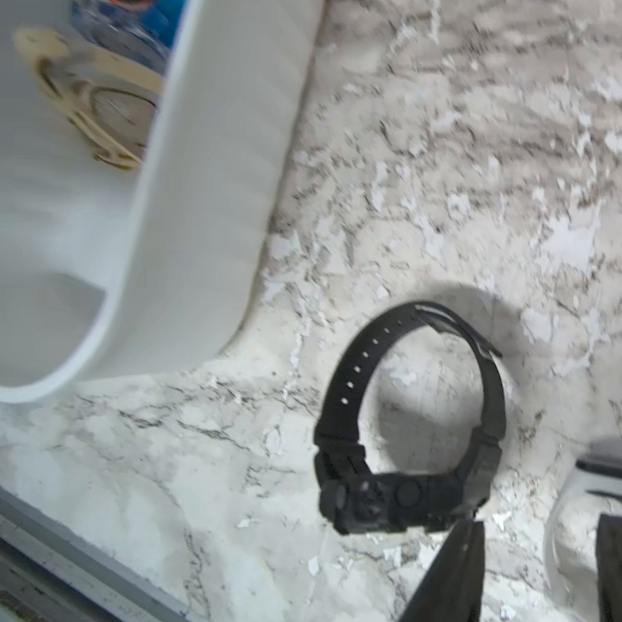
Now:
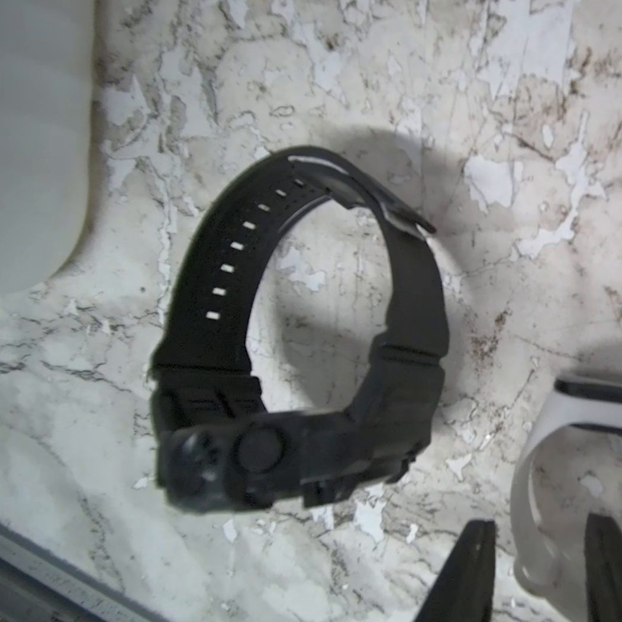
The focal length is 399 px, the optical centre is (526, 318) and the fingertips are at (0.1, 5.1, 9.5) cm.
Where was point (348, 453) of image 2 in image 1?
[454, 499]
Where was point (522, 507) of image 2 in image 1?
[547, 553]
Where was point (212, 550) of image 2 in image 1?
[295, 582]
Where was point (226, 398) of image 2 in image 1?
[351, 460]
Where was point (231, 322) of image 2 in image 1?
[353, 406]
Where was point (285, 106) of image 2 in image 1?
[402, 262]
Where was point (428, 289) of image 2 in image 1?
[497, 395]
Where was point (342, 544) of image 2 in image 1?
[405, 579]
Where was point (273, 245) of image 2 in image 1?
[383, 353]
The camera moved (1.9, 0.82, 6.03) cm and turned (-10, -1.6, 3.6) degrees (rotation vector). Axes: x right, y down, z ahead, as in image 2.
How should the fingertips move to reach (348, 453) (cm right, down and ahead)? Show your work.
In image 1: (454, 499)
Lens distortion: small
Corrected for the turn = (454, 499) rotated by (10, 1.6, -3.6) degrees = (478, 423)
Disparity in x = 478 − 348 = 130 px
Pixels from centre = 478 − 526 = -48 px
Depth = (focal length × move right − pixels from centre × move ahead) / disparity = (399 × 1.9 − (-48) × 6.03) / 130 = (758.1 − (-289.44)) / 130 = 1047.54 / 130 = 8.1 cm
Right of the camera = (x − centre x) × depth / focal length = (348 − 526) × 8.1 / 399 = -3.6 cm
Down from the camera = (y − centre y) × depth / focal length = (453 − 318) × 8.1 / 399 = 2.7 cm
From the fingertips = (right, down, depth) − fingertips = (-3.6, 2.7, 8.1) − (0.1, 5.1, 9.5) = (-3.7, -2.4, -1.4) cm
Would the fingertips close on that exact spot? no
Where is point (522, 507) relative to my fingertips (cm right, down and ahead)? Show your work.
In image 1: (547, 553)
Lens distortion: small
Corrected for the turn = (547, 553) rotated by (10, 1.6, -3.6) degrees = (568, 466)
Disparity in x = 568 − 522 = 46 px
Pixels from centre = 568 − 526 = 42 px
Depth = (focal length × move right − pixels from centre × move ahead) / disparity = (399 × 1.9 − 42 × 6.03) / 46 = (758.1 − 253.26) / 46 = 504.84 / 46 = 11.0 cm
Right of the camera ≈ -0.1 cm
Down from the camera ≈ 4.9 cm
From the fingertips = (right, down, depth) − fingertips = (-0.1, 4.9, 11.0) − (0.1, 5.1, 9.5) = (-0.2, -0.2, 1.5) cm
Would the fingertips close on that exact spot? maybe
